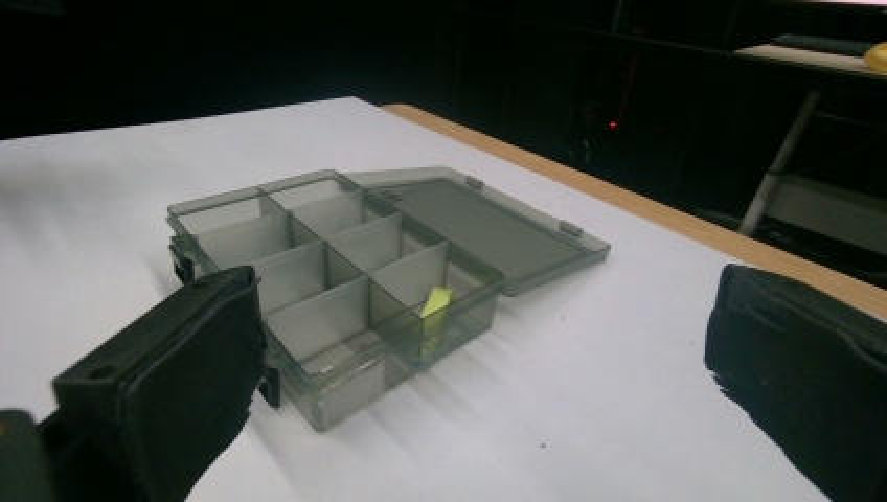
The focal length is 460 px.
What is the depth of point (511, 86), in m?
1.58
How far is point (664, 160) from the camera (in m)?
1.76
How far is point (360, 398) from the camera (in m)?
0.22
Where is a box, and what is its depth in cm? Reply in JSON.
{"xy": [385, 252], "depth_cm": 32.9}
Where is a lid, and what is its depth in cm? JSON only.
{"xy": [528, 243], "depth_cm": 37.2}
